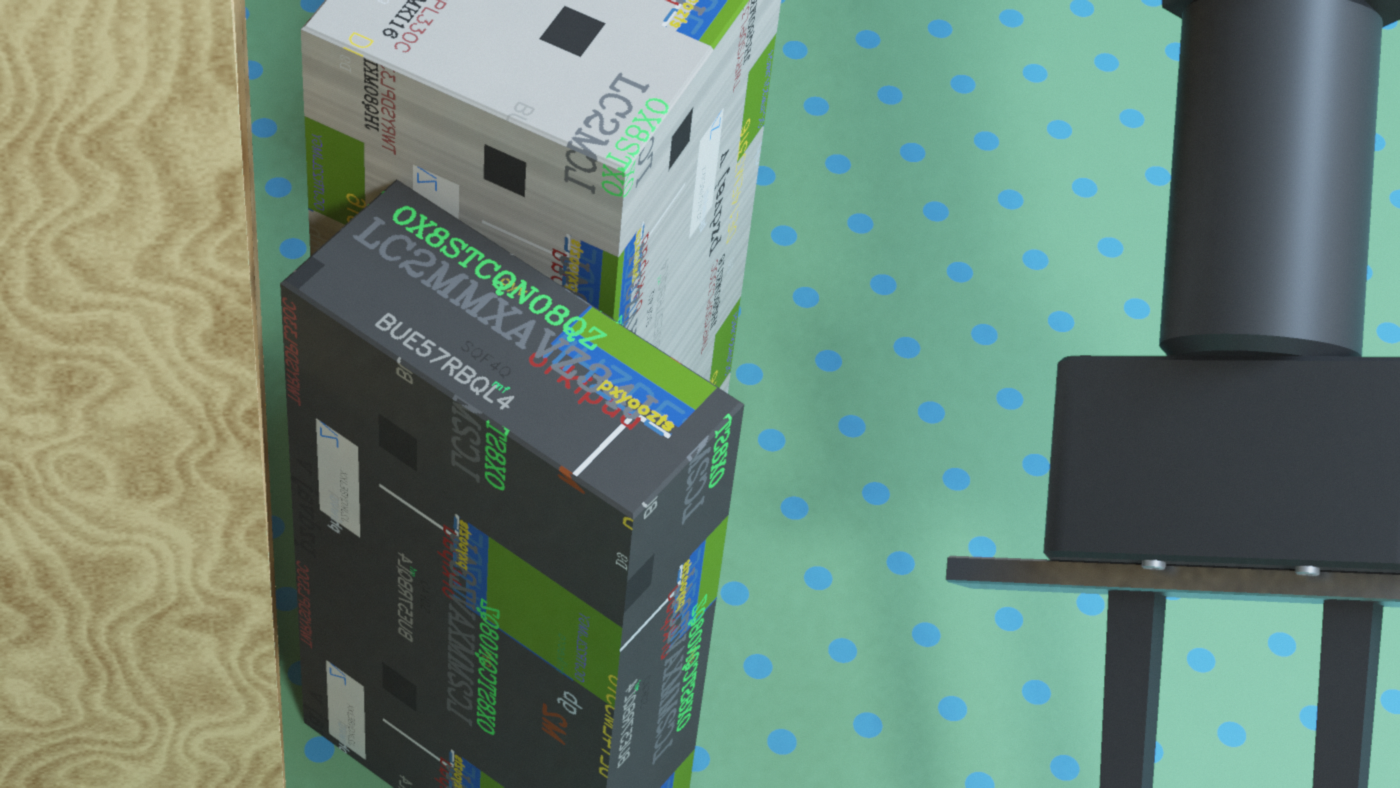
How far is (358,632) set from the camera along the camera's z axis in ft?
2.443

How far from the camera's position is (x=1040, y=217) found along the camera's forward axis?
0.921 m

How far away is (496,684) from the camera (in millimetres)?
716

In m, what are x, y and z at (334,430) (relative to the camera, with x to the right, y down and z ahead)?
(-0.080, 0.008, 0.685)

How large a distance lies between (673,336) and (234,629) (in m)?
0.178

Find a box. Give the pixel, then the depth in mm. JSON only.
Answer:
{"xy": [495, 515], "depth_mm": 663}

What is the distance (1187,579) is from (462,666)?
16.8 cm

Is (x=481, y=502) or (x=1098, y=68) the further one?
(x=1098, y=68)

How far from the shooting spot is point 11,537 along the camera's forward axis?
21.64 inches

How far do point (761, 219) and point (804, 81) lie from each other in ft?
0.186

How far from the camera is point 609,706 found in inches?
27.05

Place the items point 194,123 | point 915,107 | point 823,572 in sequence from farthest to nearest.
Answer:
1. point 915,107
2. point 823,572
3. point 194,123

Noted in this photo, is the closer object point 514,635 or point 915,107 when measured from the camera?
point 514,635

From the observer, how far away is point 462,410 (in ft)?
2.109

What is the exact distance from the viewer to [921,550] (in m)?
0.848

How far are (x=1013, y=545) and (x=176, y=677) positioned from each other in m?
0.317

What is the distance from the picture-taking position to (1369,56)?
672 mm

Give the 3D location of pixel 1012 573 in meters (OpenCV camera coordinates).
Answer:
(0.069, 0.039, 0.688)
